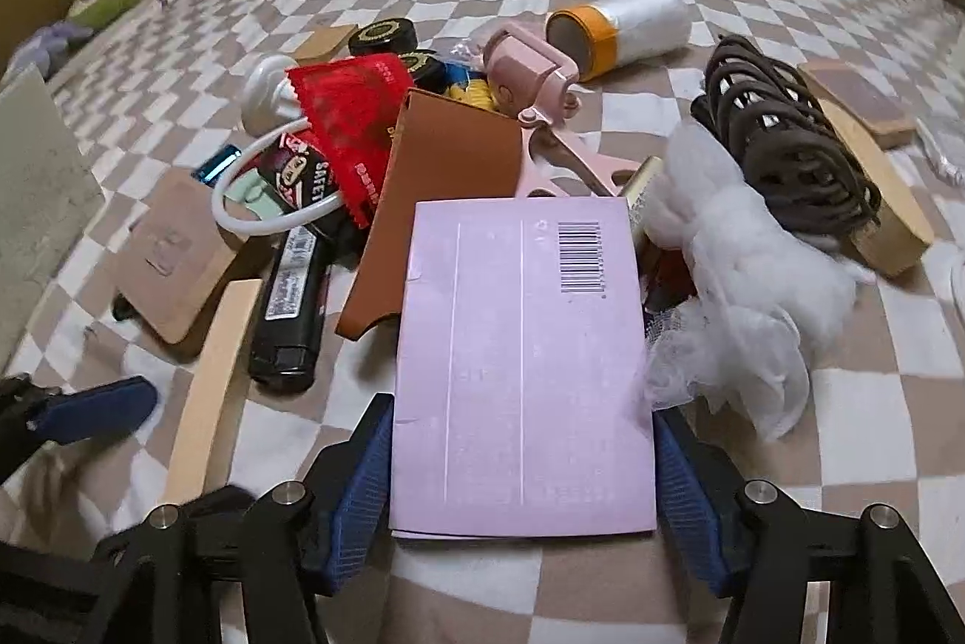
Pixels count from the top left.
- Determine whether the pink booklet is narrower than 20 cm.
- yes
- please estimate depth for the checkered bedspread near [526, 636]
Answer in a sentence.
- Looking through the camera, the checkered bedspread is about 8.8 cm away.
